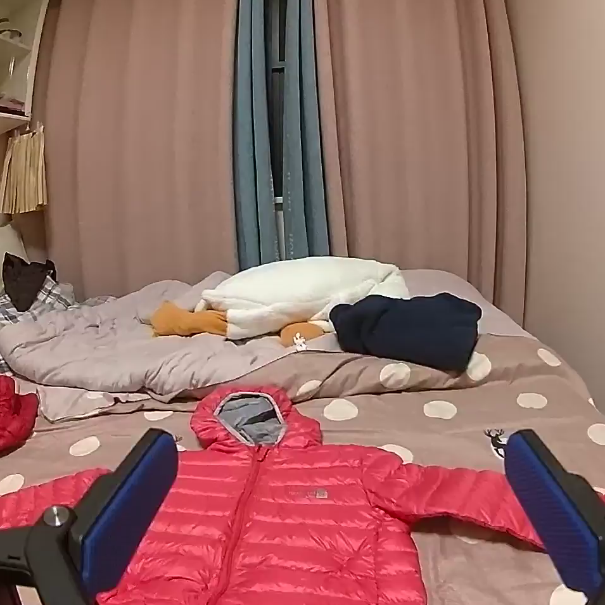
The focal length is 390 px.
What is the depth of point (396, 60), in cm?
134.3
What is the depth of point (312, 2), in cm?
122.8
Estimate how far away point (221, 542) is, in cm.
40.8
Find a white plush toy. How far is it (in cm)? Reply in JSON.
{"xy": [300, 294], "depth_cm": 99.2}
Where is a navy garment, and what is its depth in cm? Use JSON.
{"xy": [408, 329], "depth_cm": 84.6}
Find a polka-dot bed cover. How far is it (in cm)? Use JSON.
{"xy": [503, 579], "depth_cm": 35.6}
